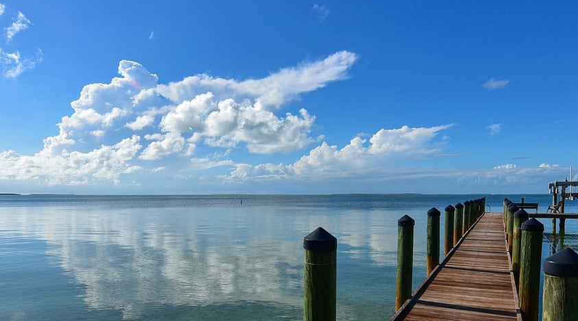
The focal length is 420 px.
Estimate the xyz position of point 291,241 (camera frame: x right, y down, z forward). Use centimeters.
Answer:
(20, 510, 2558)

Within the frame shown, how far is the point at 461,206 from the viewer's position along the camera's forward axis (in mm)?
17254

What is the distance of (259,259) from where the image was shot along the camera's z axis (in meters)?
18.8

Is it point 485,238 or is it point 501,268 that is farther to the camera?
point 485,238

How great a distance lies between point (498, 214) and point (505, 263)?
2390cm

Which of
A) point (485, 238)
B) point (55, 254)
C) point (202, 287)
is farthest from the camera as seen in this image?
point (55, 254)

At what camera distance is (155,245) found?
23952mm

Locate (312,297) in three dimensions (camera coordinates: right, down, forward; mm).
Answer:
(265, 1499, 4409)

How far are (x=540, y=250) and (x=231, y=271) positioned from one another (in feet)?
37.7

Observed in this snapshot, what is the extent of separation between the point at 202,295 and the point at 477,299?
26.6 feet

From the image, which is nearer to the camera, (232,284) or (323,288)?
(323,288)

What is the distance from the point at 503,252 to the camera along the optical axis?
42.5 ft

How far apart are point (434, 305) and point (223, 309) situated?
6.00 meters

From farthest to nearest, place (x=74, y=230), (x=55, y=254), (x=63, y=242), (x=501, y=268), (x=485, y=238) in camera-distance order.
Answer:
(x=74, y=230), (x=63, y=242), (x=55, y=254), (x=485, y=238), (x=501, y=268)

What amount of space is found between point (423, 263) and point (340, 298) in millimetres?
6778

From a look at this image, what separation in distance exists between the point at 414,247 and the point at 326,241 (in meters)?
18.3

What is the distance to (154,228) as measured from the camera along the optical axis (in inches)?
1379

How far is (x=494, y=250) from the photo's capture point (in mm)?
13335

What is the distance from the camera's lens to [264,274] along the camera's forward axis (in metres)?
15.3

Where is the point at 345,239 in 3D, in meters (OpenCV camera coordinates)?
(3.69, 5.20, 26.64)

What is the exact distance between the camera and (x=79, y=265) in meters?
17.6

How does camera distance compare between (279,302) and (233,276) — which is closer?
(279,302)

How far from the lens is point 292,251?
21.0 metres
